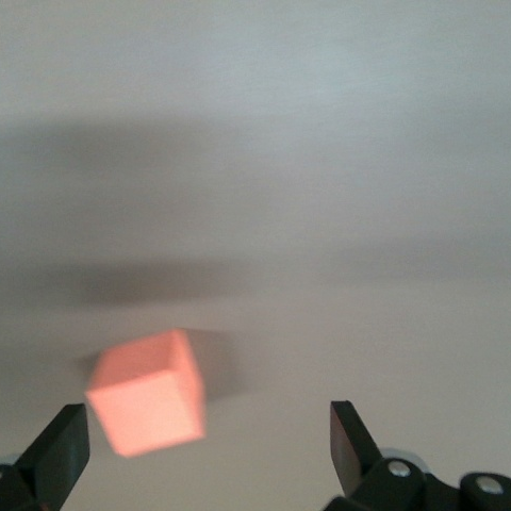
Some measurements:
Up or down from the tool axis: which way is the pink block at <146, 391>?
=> down
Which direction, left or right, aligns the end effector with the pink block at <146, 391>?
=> left
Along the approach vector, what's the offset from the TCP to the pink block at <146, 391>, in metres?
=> 0.111 m
